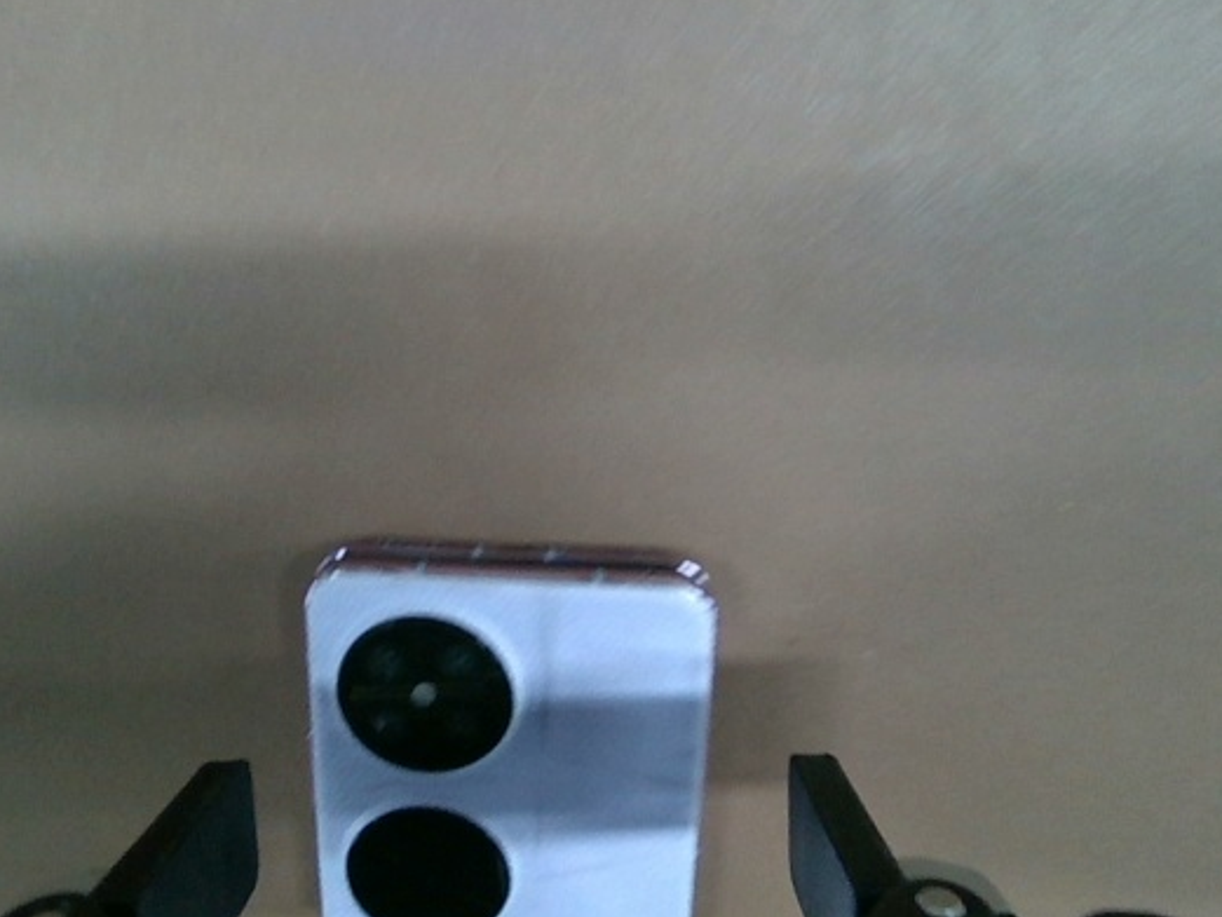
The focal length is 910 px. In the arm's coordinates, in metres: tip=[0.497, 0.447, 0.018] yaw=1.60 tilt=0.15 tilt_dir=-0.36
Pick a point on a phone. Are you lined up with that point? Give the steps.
Phone: pixel (517, 756)
Going straight down, the gripper lands at: (523, 767)
Gap right in the picture ≈ -0.001 m
Gap up in the picture ≈ 0.002 m
Picture right, in the arm's axes = (cos(yaw), sin(yaw)) = (cos(1.60), sin(1.60)) = (-0.029, 1.000)
Picture up, in the arm's axes = (-sin(yaw), cos(yaw)) = (-1.000, -0.029)
Move = gap right × picture right + gap up × picture up = -0.001 × (-0.029, 1.000) + 0.002 × (-1.000, -0.029) = (-0.002, -0.001) m
Goal = tip + move = (0.497, 0.447) + (-0.002, -0.001) = (0.495, 0.446) m
Length of the move = √((-0.002)² + (-0.001)²) = 0.002 m
Lined up (within 0.02 m)? 0.002 < 0.02, so yes
